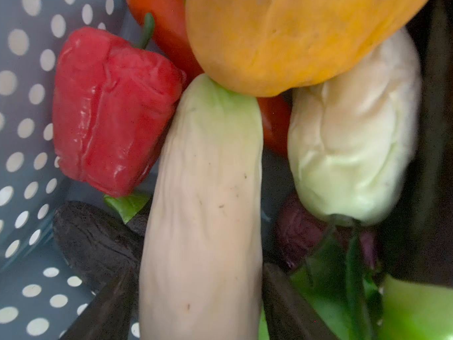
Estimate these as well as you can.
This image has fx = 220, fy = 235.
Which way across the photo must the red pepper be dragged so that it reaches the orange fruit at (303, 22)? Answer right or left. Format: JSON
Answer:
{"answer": "right"}
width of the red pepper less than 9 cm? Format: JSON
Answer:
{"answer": true}
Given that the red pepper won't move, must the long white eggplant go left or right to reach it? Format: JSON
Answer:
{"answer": "left"}
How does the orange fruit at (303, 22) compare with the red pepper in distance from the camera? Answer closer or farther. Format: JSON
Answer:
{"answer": "closer"}
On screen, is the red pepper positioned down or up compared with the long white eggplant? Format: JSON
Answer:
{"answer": "up"}
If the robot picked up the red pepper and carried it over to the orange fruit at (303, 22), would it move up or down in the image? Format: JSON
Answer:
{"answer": "up"}
